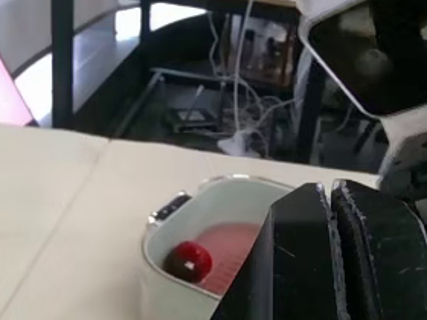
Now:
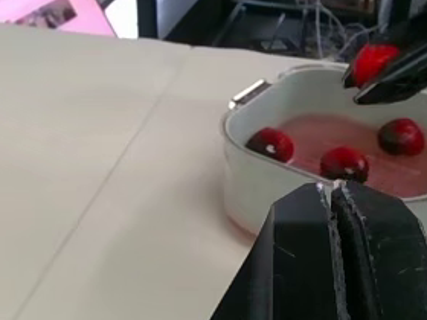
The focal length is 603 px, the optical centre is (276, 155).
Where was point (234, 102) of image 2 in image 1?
[153, 218]
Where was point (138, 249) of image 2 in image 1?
out of view
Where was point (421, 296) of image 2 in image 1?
on the gripper
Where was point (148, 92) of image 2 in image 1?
[62, 190]
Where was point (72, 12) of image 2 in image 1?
out of view
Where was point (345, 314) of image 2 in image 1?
on the gripper
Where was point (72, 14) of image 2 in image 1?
out of view
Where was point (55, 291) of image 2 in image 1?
out of view
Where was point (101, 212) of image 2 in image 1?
out of view
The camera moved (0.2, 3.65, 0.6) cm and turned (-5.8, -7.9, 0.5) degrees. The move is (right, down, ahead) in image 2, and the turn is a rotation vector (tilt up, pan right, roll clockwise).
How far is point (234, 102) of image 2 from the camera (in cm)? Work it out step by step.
Same point in image 1: (153, 218)
Lens distortion: small
With the camera's turn undone = (153, 218) rotated by (5.8, 7.9, -0.5) degrees = (239, 157)
Disparity in y = 157 - 102 = 55 px
Pixels from centre = 157 - 155 = 2 px
Depth = (focal length * move down - pixels from centre * move ahead) / disparity = (603 * 3.65 - 2 * 0.6) / 55 = (2200.95 - 1.2) / 55 = 2199.75 / 55 = 40.0 cm
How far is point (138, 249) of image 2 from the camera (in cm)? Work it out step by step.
Same point in image 1: out of view, so can't triangulate
Depth by eye ≈ 38.2 cm
